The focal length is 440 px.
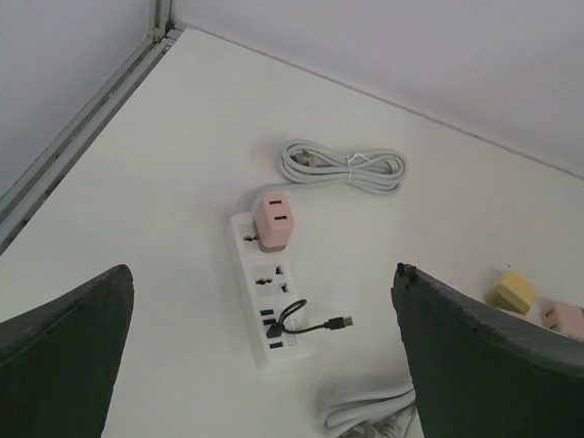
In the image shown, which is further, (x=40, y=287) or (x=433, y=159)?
(x=433, y=159)

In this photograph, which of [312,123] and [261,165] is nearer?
[261,165]

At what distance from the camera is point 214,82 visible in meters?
0.623

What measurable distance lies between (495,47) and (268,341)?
1.735 feet

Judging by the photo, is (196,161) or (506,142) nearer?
(196,161)

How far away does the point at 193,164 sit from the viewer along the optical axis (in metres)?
0.521

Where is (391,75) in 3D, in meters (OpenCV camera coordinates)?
(0.154, -0.226, 0.700)

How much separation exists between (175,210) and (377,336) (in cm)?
25.2

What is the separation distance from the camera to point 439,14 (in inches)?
24.39

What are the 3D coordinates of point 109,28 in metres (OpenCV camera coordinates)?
(-0.244, -0.255, 0.573)

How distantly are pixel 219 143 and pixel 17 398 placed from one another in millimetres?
494

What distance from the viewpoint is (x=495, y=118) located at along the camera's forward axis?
71.5 centimetres

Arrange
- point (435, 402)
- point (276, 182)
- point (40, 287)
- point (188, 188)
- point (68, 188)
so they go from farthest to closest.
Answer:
point (276, 182), point (188, 188), point (68, 188), point (40, 287), point (435, 402)

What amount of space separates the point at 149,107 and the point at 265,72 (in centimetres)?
19.9

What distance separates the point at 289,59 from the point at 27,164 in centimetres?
41.8

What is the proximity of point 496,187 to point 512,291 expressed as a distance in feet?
0.668

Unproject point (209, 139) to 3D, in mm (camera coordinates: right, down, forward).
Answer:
(-106, -100, 553)

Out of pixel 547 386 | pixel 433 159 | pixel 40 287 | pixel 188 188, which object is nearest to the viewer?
pixel 547 386

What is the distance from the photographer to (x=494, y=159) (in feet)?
2.298

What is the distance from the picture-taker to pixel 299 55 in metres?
0.704

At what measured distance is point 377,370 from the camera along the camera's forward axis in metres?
0.431

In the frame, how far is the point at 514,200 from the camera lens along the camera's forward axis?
2.140ft

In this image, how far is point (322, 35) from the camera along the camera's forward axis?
0.675m
